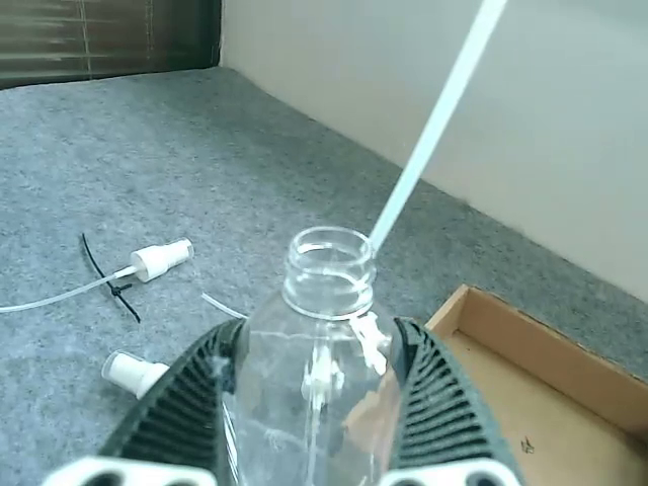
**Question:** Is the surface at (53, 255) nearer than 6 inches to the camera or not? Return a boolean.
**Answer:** false

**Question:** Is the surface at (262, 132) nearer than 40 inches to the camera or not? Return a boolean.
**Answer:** true

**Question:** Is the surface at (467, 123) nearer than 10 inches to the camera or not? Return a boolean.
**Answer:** false

